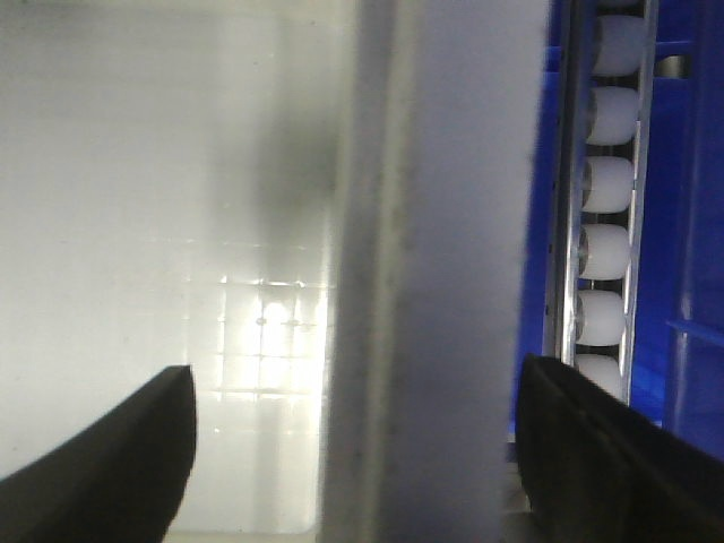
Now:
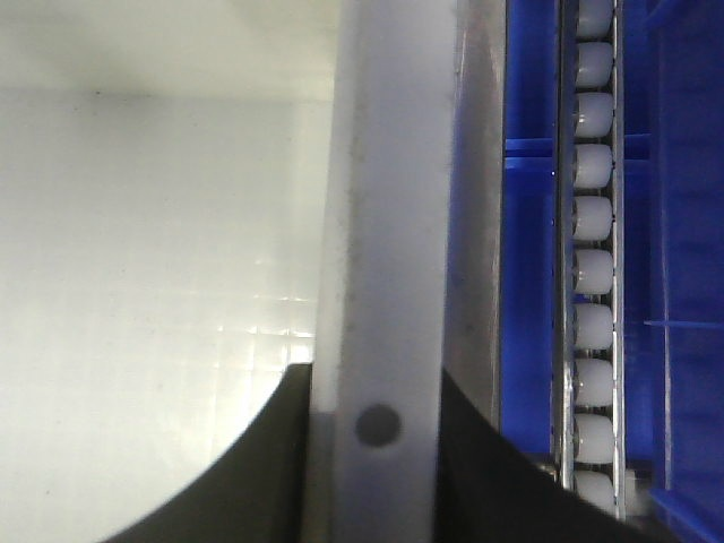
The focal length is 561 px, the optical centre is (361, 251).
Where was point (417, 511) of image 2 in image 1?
moved
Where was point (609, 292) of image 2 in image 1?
[621, 277]
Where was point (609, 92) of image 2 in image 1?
[638, 16]
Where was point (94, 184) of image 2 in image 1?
out of view
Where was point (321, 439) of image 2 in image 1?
moved
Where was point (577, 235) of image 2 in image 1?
[588, 208]
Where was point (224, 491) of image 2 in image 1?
on the gripper
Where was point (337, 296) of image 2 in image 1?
moved
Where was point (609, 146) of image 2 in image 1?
[633, 90]
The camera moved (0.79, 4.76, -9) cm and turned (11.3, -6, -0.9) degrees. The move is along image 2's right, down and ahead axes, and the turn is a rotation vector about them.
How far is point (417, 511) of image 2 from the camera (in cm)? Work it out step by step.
Same point in image 1: it moved, so can't triangulate
Depth by eye: about 8.3 cm
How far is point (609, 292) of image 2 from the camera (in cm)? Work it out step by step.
Same point in image 1: (621, 277)
Lens distortion: small
Without the rotation = (621, 277) rotated by (-11.3, 6, 0.9) degrees = (705, 400)
Shift in y = 400 - 292 = 108 px
Pixels from centre = 400 - 251 = 149 px
Depth = (focal length * move down - pixels from centre * move ahead) / shift = (561 * 4.76 - 149 * (-9)) / 108 = (2670.36 - (-1341)) / 108 = 4011.36 / 108 = 37.1 cm
